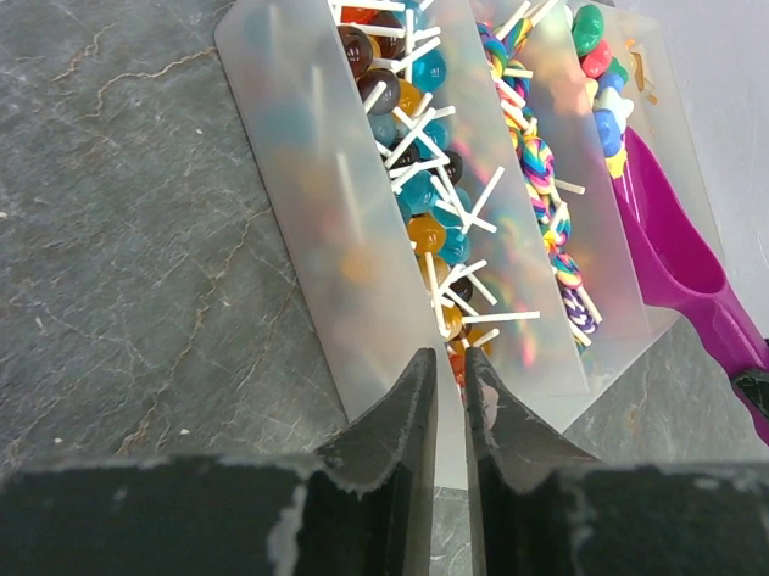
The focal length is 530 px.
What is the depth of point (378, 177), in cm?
14.3
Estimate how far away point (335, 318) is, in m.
0.173
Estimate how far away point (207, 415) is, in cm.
15.4
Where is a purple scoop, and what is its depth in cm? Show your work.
Position in the image: (683, 280)
Endpoints: (618, 178), (738, 373)
Size in the image = sqrt((738 - 618)**2 + (373 - 178)**2) = 229 px
True size ~ 12.2 cm
Depth = focal length * true size / size in the image = 530 * 12.2 / 229 = 28.2 cm
